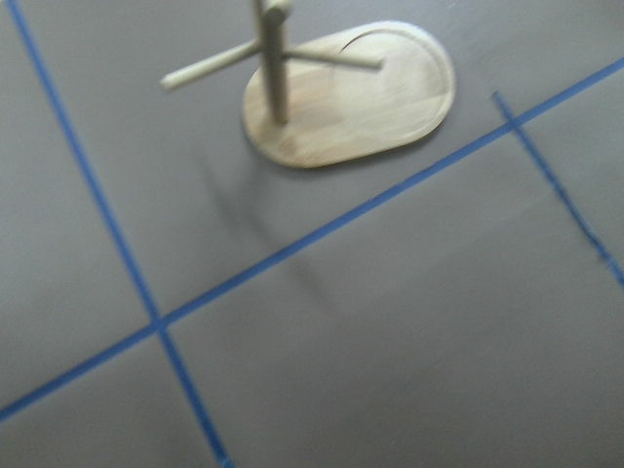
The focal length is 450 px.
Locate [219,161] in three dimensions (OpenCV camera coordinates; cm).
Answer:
(-9.3, -7.6, 45.8)

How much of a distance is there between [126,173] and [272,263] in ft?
0.570

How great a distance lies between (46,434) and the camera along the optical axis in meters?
0.398

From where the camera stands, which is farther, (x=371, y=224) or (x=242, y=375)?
(x=371, y=224)

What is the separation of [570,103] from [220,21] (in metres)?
0.384

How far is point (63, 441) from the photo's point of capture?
39.7 centimetres

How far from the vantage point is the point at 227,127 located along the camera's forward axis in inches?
18.34

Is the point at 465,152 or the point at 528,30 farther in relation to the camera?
the point at 528,30

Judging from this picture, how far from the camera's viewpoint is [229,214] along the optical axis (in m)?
0.446

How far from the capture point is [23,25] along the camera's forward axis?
19.33 inches

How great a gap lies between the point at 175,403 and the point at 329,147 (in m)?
0.281

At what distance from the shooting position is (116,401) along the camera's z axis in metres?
0.406

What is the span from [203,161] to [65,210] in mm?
141

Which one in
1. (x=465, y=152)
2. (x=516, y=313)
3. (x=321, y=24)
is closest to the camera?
(x=516, y=313)

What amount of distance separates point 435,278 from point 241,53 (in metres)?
0.264

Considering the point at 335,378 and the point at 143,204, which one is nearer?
the point at 335,378

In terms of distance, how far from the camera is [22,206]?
44.5 centimetres

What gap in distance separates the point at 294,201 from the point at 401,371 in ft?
0.624

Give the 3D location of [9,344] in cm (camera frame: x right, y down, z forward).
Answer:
(-27.9, 9.9, 41.5)

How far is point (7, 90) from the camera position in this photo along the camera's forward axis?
474 mm

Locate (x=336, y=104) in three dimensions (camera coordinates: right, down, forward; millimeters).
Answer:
(25, -135, 464)

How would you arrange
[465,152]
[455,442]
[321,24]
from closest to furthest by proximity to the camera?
[455,442] < [465,152] < [321,24]

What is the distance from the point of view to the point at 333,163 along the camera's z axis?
0.458m
